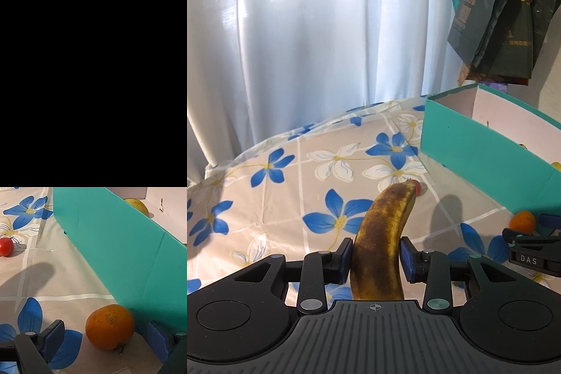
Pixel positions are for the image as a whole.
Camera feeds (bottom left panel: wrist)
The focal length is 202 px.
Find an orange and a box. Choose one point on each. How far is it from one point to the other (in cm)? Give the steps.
Orange: at (109, 326), depth ≈ 15.5 cm
Box: at (129, 256), depth ≈ 16.5 cm
Offset across the image ≈ 5.8 cm
Depth offset = 16.5 - 15.5 = 1.0 cm
Total distance = √(offset across the image² + depth offset²) = √(5.8² + 1.0²) = 5.9 cm
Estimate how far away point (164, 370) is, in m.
0.063
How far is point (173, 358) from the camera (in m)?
0.070
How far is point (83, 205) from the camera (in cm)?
20.8
